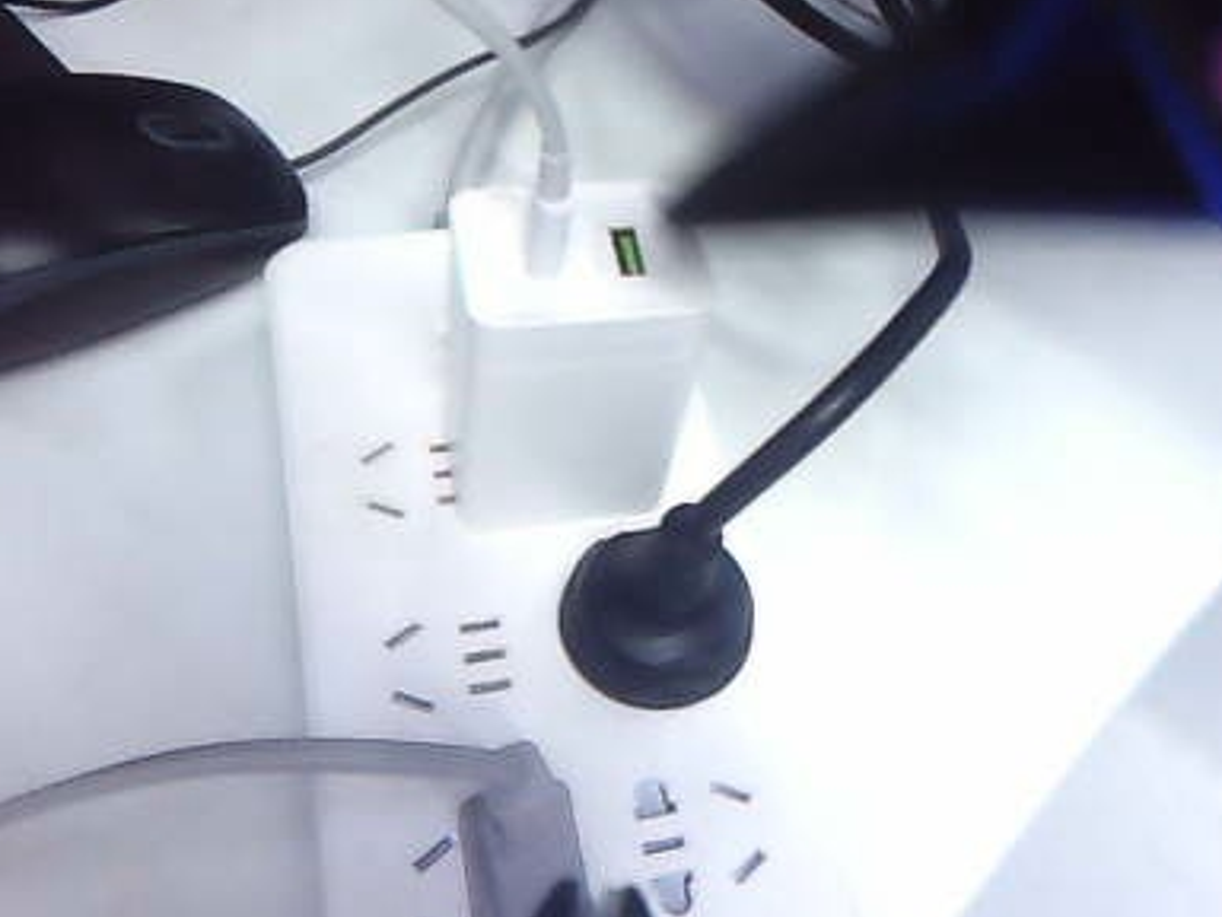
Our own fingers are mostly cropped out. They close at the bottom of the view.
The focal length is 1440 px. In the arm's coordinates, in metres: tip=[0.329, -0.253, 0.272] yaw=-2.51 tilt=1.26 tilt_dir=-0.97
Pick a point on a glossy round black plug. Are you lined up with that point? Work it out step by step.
Glossy round black plug: pixel (657, 603)
Spot straight below the gripper: below the picture
Gap right in the picture ≈ 0.007 m
Gap up in the picture ≈ 0.111 m
Picture right, in the arm's axes = (cos(yaw), sin(yaw)) = (cos(-2.51), sin(-2.51)) = (-0.807, -0.590)
Picture up, in the arm's axes = (-sin(yaw), cos(yaw)) = (0.590, -0.807)
Move = gap right × picture right + gap up × picture up = 0.007 × (-0.807, -0.590) + 0.111 × (0.590, -0.807) = (0.060, -0.094) m
New position = tip + move = (0.329, -0.253) + (0.060, -0.094) = (0.389, -0.347) m
Length of the move = √(0.060² + (-0.094)²) = 0.112 m
Lined up (within 0.02 m)? 0.112 ≥ 0.02, so no
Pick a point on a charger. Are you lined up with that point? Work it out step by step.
Charger: pixel (571, 364)
Spot straight below the gripper: below the picture
Gap right in the picture ≈ -0.012 m
Gap up in the picture ≈ 0.134 m
Picture right, in the arm's axes = (cos(yaw), sin(yaw)) = (cos(-2.51), sin(-2.51)) = (-0.807, -0.590)
Picture up, in the arm's axes = (-sin(yaw), cos(yaw)) = (0.590, -0.807)
Move = gap right × picture right + gap up × picture up = -0.012 × (-0.807, -0.590) + 0.134 × (0.590, -0.807) = (0.089, -0.101) m
New position = tip + move = (0.329, -0.253) + (0.089, -0.101) = (0.418, -0.354) m
Length of the move = √(0.089² + (-0.101)²) = 0.135 m
Lined up (within 0.02 m)? 0.135 ≥ 0.02, so no
